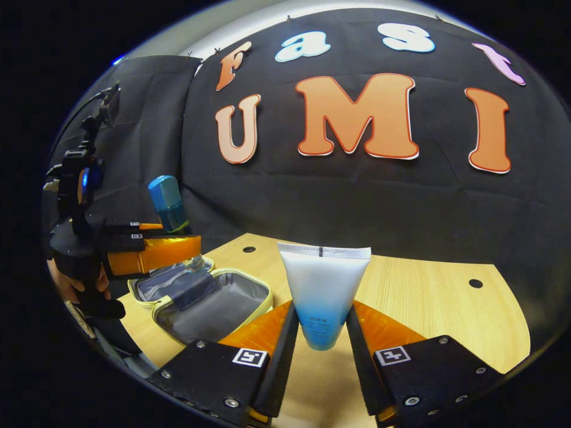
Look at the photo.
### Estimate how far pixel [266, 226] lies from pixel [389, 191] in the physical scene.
49.3cm.

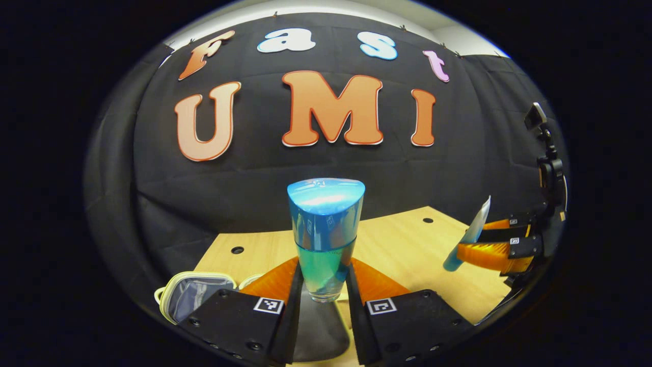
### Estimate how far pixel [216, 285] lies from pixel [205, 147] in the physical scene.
51.0cm.

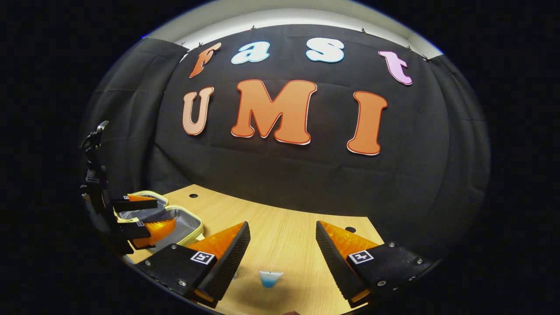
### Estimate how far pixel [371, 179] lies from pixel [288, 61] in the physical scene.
68.1cm.

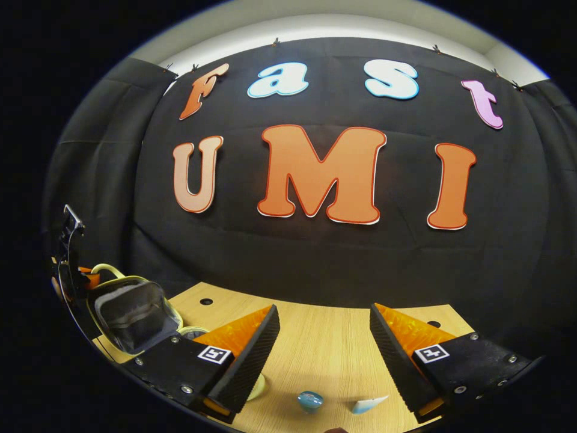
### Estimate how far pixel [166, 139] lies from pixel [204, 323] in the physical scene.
79.9cm.

